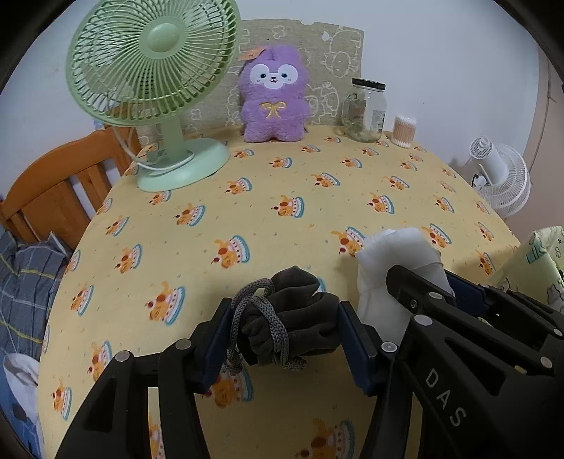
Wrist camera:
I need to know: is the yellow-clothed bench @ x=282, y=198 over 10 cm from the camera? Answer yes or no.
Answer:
Yes.
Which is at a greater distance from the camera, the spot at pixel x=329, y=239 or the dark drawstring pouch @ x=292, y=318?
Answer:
The spot at pixel x=329, y=239 sits farther back.
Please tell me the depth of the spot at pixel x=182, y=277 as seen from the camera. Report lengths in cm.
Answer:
The camera is 17.8 cm from the spot at pixel x=182, y=277.
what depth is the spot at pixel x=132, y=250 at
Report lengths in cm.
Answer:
19.9 cm, roughly.
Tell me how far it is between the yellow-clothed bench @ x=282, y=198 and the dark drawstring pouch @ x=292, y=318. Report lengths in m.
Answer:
Looks like 0.182 m.
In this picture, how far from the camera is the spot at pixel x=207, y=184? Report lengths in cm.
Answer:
28.5 cm, roughly.
